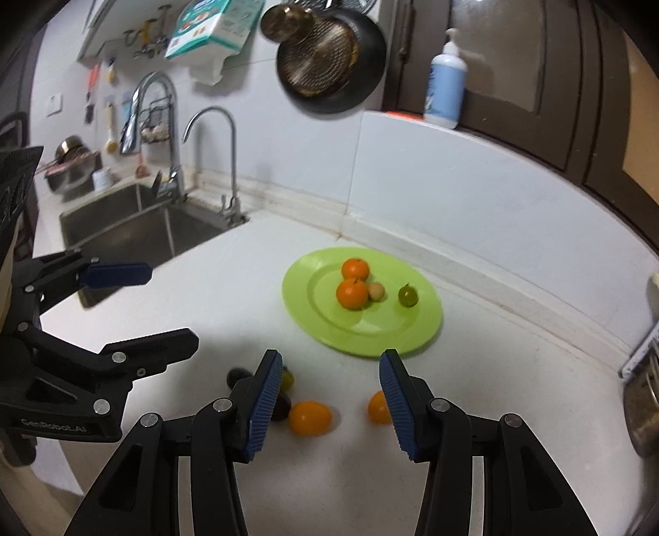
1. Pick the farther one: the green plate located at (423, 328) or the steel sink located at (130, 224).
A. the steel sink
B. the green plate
A.
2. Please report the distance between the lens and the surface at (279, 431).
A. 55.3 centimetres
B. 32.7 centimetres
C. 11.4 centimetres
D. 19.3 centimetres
D.
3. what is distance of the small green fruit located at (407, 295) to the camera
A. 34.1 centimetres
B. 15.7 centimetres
A.
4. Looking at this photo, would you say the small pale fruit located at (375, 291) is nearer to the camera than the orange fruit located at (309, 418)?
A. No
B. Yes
A.
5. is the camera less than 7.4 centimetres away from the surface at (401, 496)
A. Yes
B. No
B.
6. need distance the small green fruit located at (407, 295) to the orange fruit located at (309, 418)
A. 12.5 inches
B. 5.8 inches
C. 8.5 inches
C.
